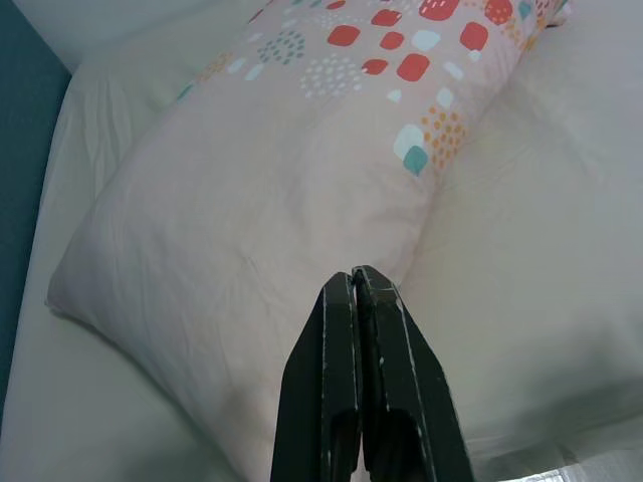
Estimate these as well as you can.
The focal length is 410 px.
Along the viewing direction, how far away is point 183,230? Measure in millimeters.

321 mm

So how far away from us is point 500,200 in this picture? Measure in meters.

0.407 m

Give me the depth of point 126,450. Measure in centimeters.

37.6 cm

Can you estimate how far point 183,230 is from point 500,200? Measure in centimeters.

30.3 cm

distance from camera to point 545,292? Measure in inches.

14.2 in

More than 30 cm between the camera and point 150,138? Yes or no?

yes

